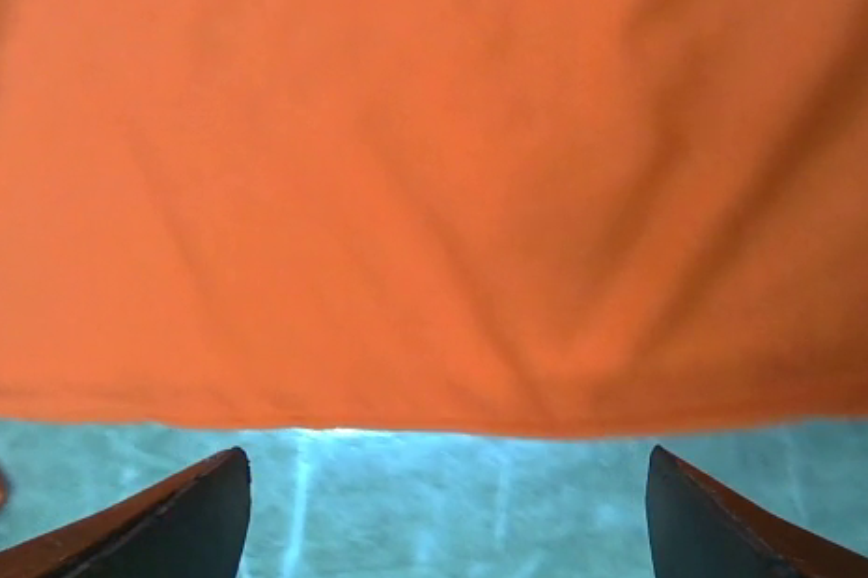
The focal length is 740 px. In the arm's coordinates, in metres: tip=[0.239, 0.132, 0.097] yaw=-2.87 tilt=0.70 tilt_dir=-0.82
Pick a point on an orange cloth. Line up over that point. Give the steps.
Orange cloth: pixel (570, 187)
Going straight down, the gripper lands at: (555, 373)
Offset right in the picture ≈ 0.003 m
Offset up in the picture ≈ 0.055 m
Picture right, in the arm's axes = (cos(yaw), sin(yaw)) = (cos(-2.87), sin(-2.87)) = (-0.963, -0.268)
Picture up, in the arm's axes = (-sin(yaw), cos(yaw)) = (0.268, -0.963)
Move = offset right · picture right + offset up · picture up = 0.003 · (-0.963, -0.268) + 0.055 · (0.268, -0.963) = (0.012, -0.054) m
Target = tip + move = (0.239, 0.132) + (0.012, -0.054) = (0.251, 0.078) m
Distance to move = √(0.012² + (-0.054)²) = 0.055 m
Lined up to begin with (within 0.02 m)? 0.055 ≥ 0.02, so no
